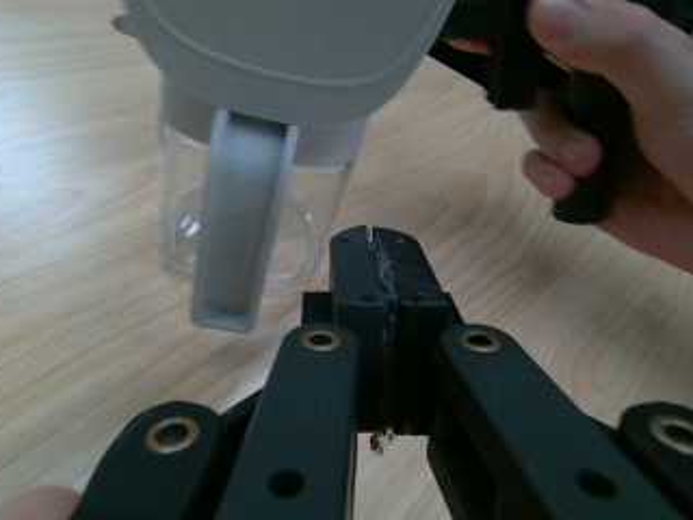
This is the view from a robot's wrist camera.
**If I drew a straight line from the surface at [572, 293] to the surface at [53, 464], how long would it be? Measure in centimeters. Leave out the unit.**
25.2

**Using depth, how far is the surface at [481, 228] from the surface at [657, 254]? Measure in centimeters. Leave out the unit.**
9.3

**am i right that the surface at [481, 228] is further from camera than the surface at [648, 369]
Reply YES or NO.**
YES

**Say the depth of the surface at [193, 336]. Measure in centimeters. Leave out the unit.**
17.7

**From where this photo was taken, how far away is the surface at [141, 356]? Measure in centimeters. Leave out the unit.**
16.5

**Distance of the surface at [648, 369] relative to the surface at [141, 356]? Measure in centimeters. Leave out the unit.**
23.5

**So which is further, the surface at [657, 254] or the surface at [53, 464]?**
surface at [657, 254]

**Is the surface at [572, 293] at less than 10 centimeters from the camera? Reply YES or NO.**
NO

